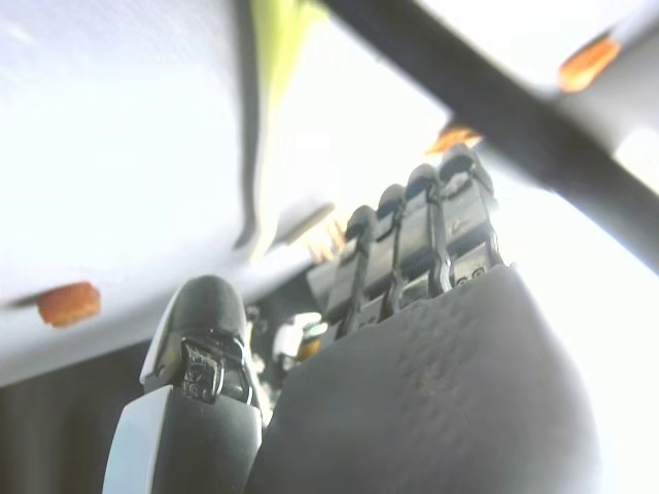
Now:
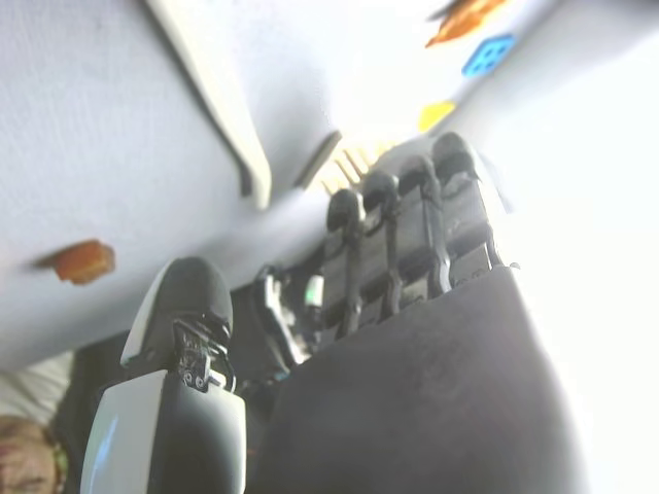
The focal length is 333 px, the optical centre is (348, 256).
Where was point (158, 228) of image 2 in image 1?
[147, 273]
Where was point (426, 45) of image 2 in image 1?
[426, 153]
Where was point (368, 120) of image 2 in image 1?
[359, 197]
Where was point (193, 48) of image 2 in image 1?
[270, 145]
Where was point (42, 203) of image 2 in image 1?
[63, 247]
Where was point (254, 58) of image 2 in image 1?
[304, 151]
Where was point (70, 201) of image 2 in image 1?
[89, 246]
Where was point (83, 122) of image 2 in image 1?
[147, 185]
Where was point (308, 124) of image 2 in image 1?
[316, 196]
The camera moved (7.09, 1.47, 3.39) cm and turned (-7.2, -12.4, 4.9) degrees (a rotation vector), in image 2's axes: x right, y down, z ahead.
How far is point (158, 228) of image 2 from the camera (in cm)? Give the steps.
Same point in image 1: (147, 273)
Lens distortion: small
Corrected for the turn = (147, 273) rotated by (7.2, 12.4, -4.9) degrees = (236, 244)
Disparity in x = 236 - 158 = 78 px
Pixels from centre = 236 - 348 = -112 px
Depth = (focal length * move right - pixels from centre * move ahead) / disparity = (333 * 7.09 - (-112) * 3.39) / 78 = (2360.97 - (-379.68)) / 78 = 2740.65 / 78 = 35.1 cm
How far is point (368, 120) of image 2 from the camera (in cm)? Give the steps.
Same point in image 1: (359, 197)
Lens distortion: small
Corrected for the turn = (359, 197) rotated by (7.2, 12.4, -4.9) degrees = (427, 146)
Disparity in x = 427 - 368 = 59 px
Pixels from centre = 427 - 348 = 79 px
Depth = (focal length * move right - pixels from centre * move ahead) / disparity = (333 * 7.09 - 79 * 3.39) / 59 = (2360.97 - 267.81) / 59 = 2093.16 / 59 = 35.5 cm
